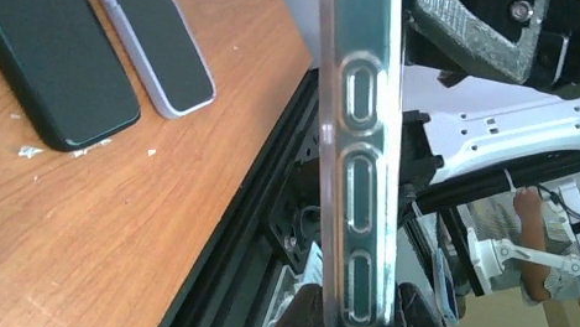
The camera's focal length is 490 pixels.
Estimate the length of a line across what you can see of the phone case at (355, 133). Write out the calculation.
True span ≈ 1.1 cm
Edges: (321, 132), (400, 135)
Span in the image = √((400 − 321)² + (135 − 132)²) = 79 px
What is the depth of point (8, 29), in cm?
24.8
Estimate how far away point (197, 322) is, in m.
0.322
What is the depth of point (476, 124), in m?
0.477
